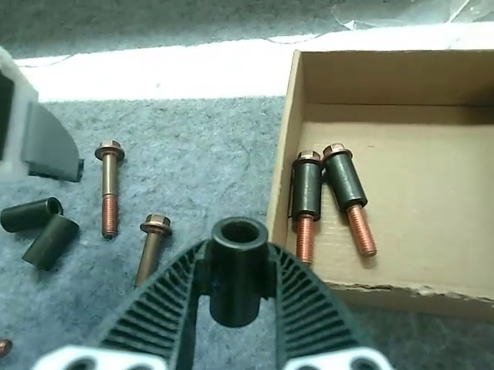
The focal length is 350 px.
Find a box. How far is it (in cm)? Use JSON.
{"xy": [412, 112], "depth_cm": 25.8}
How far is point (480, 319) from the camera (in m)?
0.180
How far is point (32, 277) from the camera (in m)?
0.228
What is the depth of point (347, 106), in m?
0.268
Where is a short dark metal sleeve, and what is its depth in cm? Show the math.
Location: (33, 215)
Edges: (28, 202), (34, 228)
Size in the image = √((34 - 28)² + (228 - 202)²) = 27 px
Real size ≈ 1.8 cm
Distance = focal length × real size / size in the image = 350 × 1.8 / 27 = 23.3 cm
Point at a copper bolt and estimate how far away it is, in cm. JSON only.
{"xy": [5, 344], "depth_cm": 20.1}
